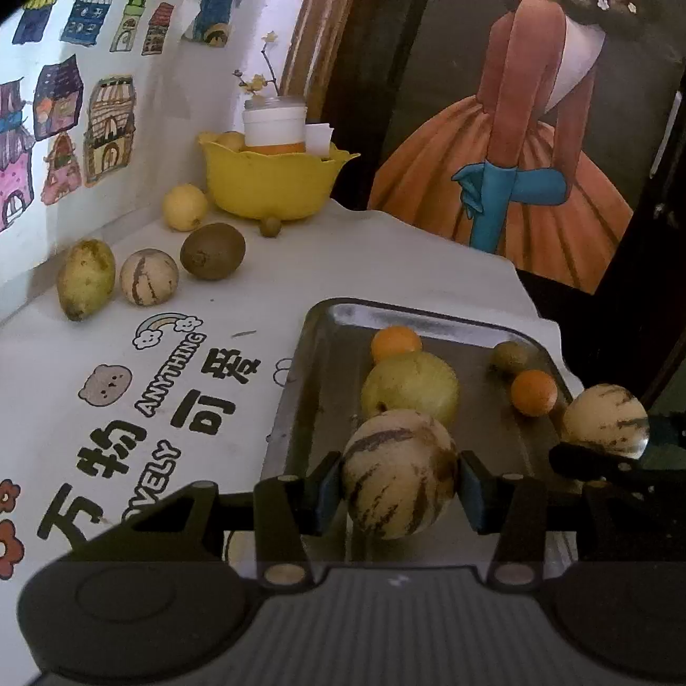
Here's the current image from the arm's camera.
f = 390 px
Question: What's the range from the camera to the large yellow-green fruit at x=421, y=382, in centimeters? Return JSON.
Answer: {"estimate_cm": 19.7}

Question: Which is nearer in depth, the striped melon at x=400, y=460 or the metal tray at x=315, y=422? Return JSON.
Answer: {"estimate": "striped melon"}

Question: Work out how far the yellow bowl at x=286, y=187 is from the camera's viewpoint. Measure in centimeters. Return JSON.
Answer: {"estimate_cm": 41.0}

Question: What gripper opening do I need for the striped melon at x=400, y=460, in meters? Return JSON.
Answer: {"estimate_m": 0.042}

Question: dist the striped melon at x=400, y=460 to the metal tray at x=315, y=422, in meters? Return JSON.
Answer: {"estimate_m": 0.100}

